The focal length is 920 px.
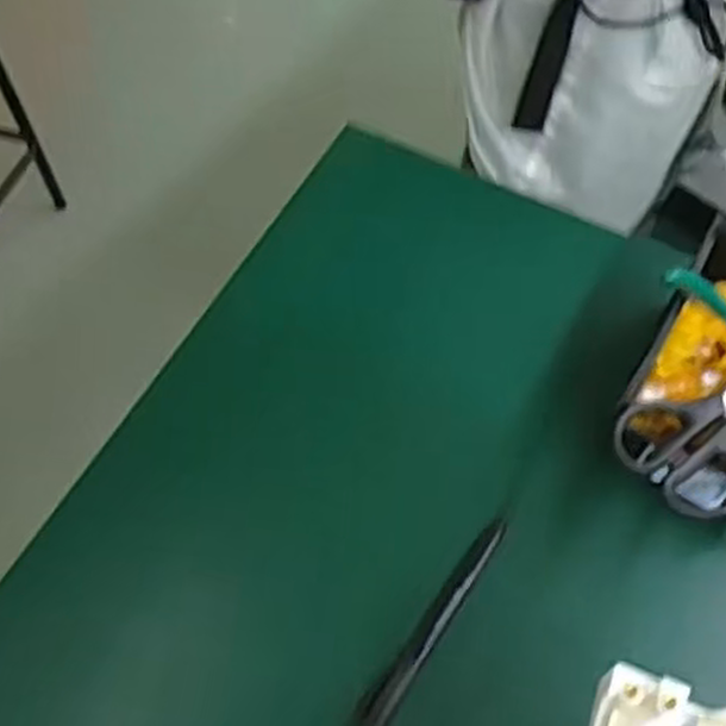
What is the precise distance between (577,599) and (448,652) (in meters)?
0.09

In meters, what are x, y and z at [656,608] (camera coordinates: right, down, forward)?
(0.171, 0.144, 0.545)

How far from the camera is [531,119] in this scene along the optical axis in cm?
88.2

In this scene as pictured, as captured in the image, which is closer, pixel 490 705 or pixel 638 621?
pixel 490 705

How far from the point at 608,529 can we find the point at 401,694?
0.16m

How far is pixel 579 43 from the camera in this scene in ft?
2.74

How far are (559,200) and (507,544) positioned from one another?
1.564 feet

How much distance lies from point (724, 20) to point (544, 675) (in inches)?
24.70

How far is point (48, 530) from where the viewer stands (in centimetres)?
51.8

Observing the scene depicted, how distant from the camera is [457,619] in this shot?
50.9 cm

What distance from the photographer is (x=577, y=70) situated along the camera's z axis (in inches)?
33.58

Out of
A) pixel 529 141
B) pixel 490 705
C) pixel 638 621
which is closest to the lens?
pixel 490 705

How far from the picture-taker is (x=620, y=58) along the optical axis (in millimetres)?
843

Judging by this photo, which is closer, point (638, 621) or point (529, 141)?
point (638, 621)

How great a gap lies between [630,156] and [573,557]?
0.52m

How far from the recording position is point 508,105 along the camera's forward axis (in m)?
0.89

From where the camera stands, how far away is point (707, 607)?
551mm

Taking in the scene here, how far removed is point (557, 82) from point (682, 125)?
172 millimetres

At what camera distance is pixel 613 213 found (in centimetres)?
95.8

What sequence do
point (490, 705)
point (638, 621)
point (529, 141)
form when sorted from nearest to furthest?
point (490, 705) → point (638, 621) → point (529, 141)

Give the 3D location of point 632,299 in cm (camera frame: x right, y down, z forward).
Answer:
(18.9, -4.5, 65.4)

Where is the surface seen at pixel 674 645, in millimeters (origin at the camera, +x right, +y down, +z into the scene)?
(179, 163, 540)
